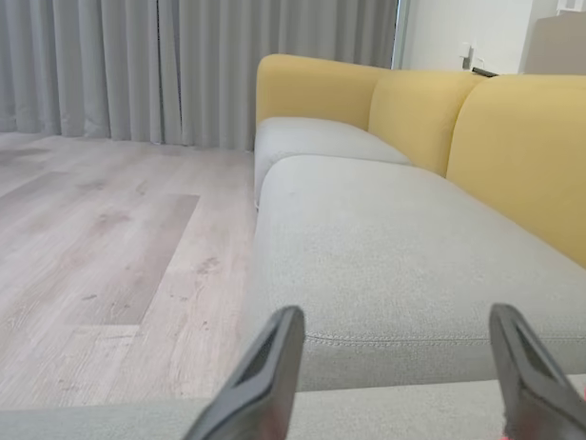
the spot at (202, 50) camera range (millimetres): 3372
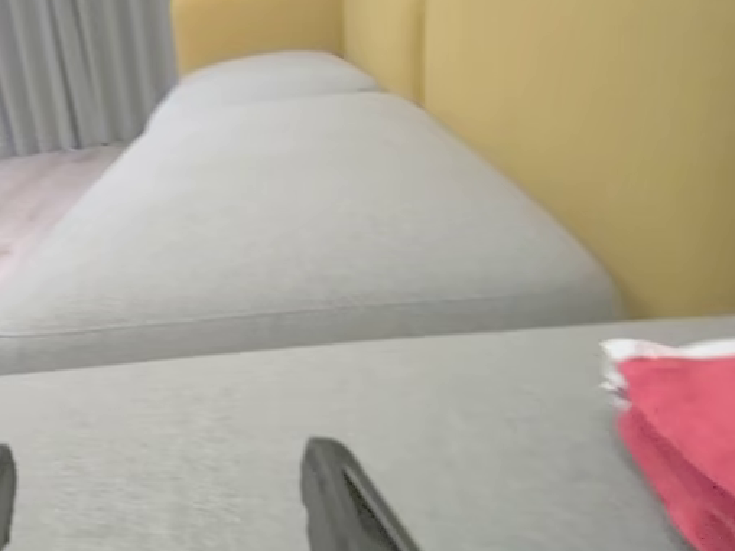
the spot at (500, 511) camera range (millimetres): 264
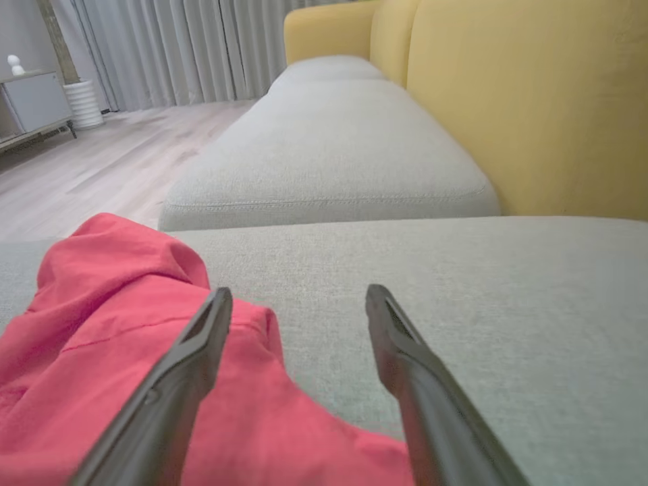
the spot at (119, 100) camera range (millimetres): 3302
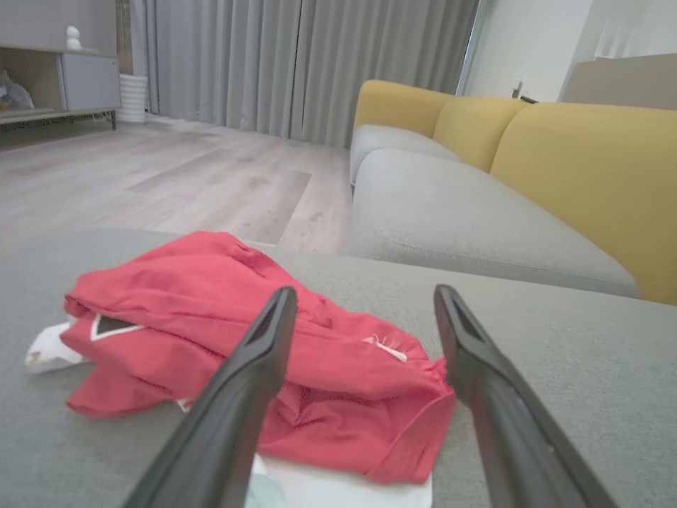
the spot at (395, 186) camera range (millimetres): 884
